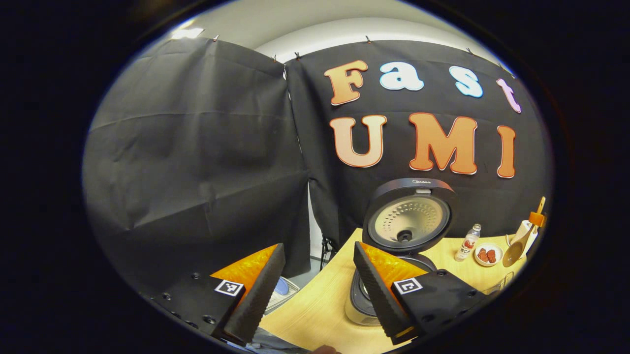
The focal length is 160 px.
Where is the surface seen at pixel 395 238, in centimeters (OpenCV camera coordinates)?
(22.4, 18.7, 36.3)

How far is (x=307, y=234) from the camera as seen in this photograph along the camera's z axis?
122.6cm

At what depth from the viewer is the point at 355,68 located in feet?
2.37

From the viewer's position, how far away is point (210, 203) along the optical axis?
1.578ft

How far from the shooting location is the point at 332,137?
3.353 feet

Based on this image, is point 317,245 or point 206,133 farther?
point 317,245

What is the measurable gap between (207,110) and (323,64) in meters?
0.88

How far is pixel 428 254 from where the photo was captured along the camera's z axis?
44.6 cm

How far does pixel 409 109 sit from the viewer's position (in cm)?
61.1

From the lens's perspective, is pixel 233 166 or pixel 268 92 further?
pixel 268 92

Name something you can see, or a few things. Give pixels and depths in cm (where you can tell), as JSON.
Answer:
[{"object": "wooden spoon", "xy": [518, 248]}, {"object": "rice cooker", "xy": [406, 231], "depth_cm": 34.2}, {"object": "pale wooden table", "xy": [315, 314]}, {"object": "small bottle", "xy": [468, 242]}]

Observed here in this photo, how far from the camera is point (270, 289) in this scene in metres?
0.09

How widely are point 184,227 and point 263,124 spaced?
0.70 meters

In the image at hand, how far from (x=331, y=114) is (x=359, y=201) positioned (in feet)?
2.14

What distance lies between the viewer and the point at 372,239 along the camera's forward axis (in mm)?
381

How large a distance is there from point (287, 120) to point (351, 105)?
44.4cm

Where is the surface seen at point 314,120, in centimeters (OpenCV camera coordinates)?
(0.5, -46.8, 103.8)

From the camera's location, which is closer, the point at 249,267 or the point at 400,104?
the point at 249,267
